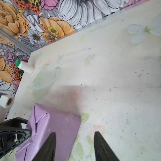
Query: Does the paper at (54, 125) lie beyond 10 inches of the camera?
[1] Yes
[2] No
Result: 2
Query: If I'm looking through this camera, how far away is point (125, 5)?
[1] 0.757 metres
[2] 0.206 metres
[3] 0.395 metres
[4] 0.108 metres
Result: 3
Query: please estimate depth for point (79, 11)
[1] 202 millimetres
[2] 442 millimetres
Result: 2
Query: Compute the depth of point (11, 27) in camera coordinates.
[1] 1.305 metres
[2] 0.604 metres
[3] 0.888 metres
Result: 2
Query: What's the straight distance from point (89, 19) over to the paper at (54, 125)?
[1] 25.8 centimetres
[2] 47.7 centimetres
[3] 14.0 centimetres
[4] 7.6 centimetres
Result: 2
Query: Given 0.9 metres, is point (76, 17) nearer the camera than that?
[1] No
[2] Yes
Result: 2
